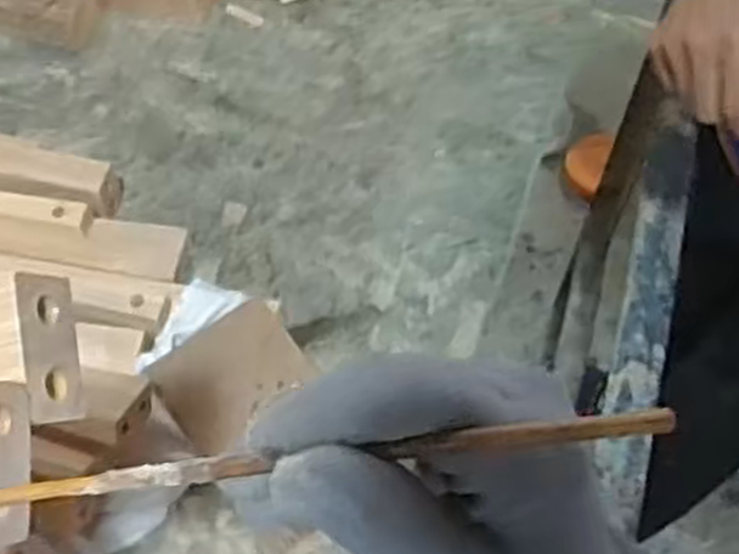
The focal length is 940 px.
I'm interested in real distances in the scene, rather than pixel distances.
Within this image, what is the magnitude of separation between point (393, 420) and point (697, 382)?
0.836m

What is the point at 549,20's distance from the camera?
2.830ft

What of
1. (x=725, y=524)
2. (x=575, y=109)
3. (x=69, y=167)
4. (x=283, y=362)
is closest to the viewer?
(x=283, y=362)

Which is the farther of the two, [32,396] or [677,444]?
[677,444]

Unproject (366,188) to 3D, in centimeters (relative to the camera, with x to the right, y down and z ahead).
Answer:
(-0.3, -7.3, 78.1)

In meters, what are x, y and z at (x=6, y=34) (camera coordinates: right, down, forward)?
(-0.331, -0.221, 0.861)

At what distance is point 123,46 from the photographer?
0.848m

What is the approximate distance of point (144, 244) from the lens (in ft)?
2.373

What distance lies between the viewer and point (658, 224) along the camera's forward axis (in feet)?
2.603

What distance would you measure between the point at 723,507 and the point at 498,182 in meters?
0.881

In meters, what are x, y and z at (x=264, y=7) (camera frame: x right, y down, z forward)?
(-0.098, -0.251, 0.878)

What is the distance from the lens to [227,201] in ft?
2.534

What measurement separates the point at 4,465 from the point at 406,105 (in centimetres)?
58.2

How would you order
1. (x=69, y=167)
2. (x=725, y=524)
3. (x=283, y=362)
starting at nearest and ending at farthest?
(x=283, y=362) → (x=69, y=167) → (x=725, y=524)

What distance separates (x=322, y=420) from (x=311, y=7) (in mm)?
719

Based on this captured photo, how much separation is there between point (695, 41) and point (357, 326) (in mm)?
315

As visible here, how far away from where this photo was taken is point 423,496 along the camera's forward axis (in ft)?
0.741

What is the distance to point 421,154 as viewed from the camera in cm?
81.9

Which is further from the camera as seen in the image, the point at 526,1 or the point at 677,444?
the point at 677,444

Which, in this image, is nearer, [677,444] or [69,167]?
[69,167]

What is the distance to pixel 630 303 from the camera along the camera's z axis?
0.761 metres

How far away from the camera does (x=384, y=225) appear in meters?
0.758

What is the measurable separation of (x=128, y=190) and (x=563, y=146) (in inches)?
43.62
